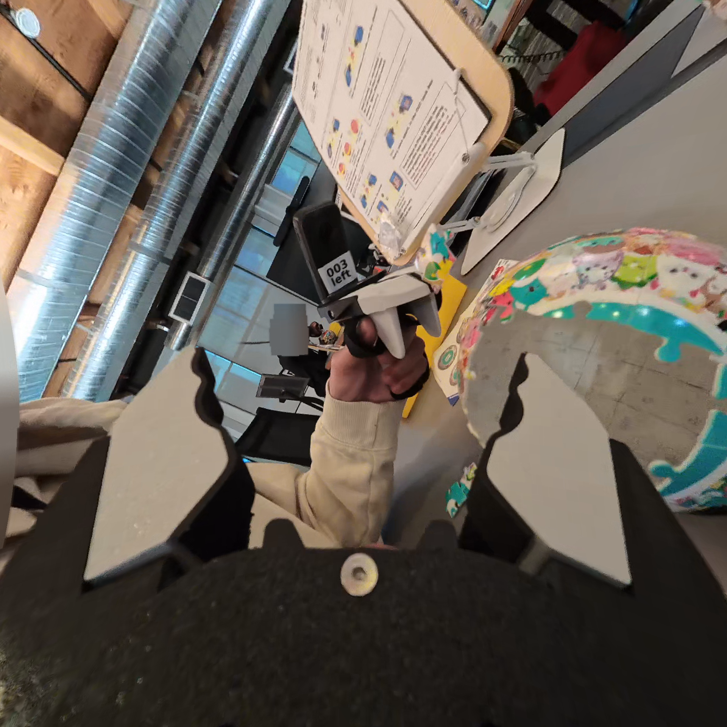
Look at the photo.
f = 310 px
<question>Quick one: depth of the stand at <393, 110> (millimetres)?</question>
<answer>457 millimetres</answer>
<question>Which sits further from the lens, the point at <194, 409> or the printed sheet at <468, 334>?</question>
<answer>the printed sheet at <468, 334></answer>
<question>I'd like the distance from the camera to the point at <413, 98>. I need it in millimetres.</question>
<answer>425 millimetres</answer>
